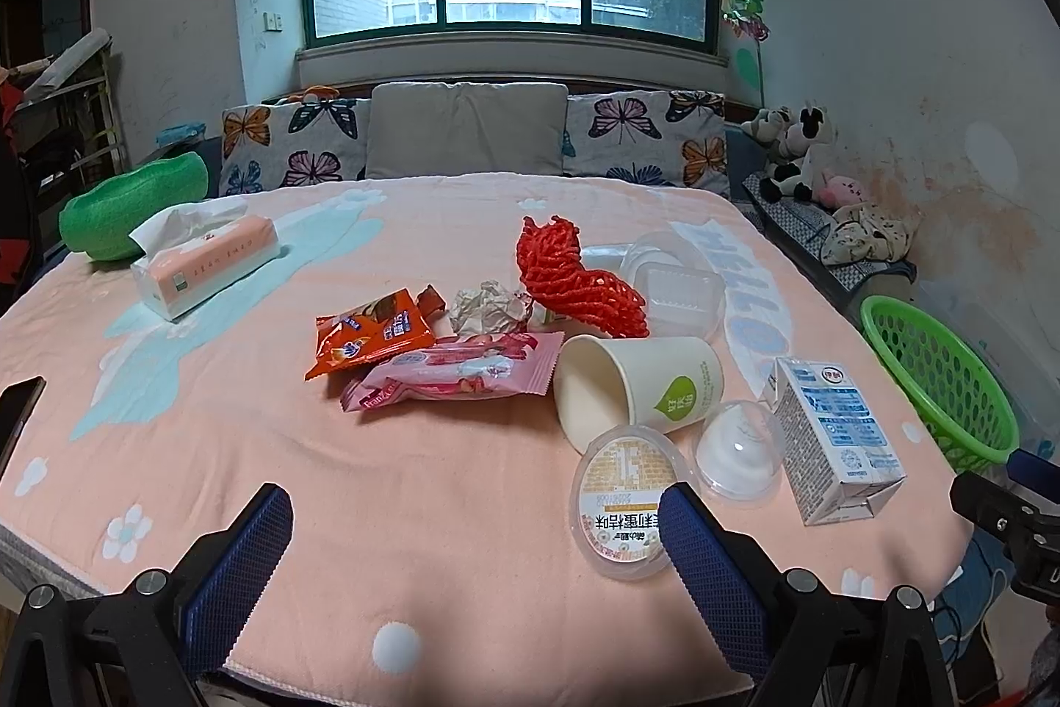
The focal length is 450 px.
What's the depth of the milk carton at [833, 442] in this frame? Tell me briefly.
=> Depth: 18.8 centimetres.
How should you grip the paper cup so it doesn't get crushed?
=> Gently, with light pressure
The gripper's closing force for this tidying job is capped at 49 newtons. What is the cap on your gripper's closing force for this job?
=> 49 newtons
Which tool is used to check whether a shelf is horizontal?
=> A spirit level
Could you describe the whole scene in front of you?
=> A surface covered with a pink patterned cloth holds snack wrappers, a paper cup, clear plastic containers, a carton, red foam netting and a pack of tissues. Behind it are cushions, some with butterfly prints, below a window. Stuffed toys and a green basket sit off to the right.
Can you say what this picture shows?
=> A robot's gripper jaws reach toward a pink cloth-covered surface scattered with wrappers, containers and other household items.
